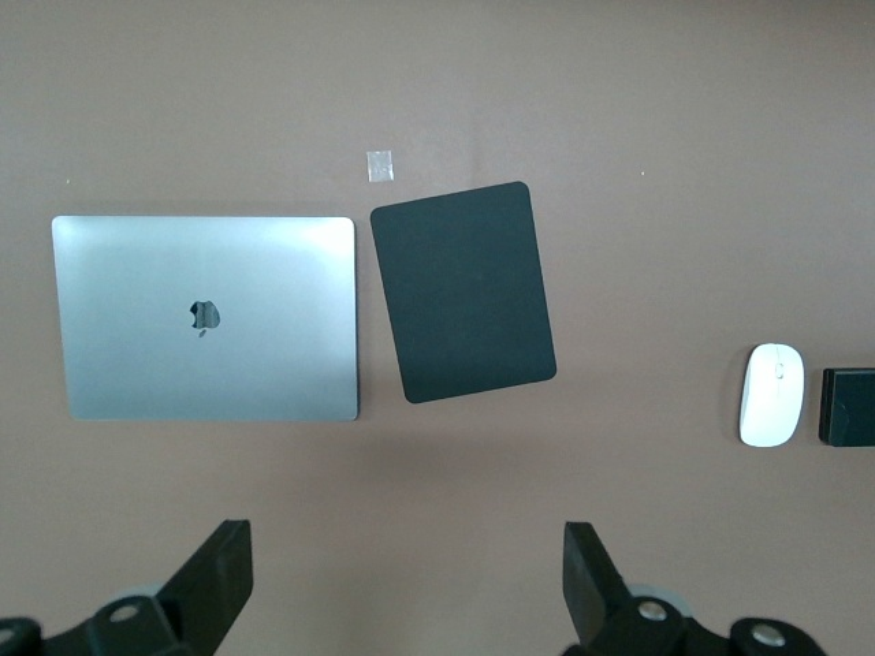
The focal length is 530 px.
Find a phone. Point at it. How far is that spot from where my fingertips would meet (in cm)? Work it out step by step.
Where the fingertips would meet: pixel (408, 534), depth ~ 16.4 cm
Phone: pixel (848, 406), depth ~ 56.5 cm
Ahead = object depth - fingertip depth = 56.5 - 16.4 = 40.1 cm
Right of the fingertips ~ 44.7 cm
Down from the fingertips ~ 1.6 cm
Total distance = sqrt(ahead**2 + right**2 + down**2) = sqrt(40.1**2 + 44.7**2 + 1.6**2) = 60.1 cm
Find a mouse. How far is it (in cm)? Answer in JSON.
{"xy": [771, 395], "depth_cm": 54.8}
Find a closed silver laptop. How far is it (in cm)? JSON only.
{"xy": [207, 316], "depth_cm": 54.0}
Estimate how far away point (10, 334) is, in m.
0.553
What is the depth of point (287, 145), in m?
0.528
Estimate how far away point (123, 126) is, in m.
0.524
